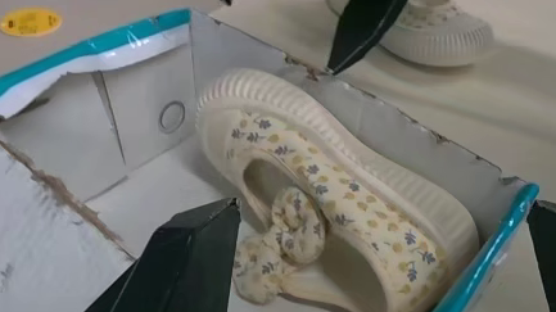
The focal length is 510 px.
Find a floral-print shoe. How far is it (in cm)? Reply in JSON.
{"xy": [365, 238], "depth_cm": 21.8}
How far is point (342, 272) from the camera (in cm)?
24.4
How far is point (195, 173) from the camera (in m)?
0.308
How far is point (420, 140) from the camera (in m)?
0.240
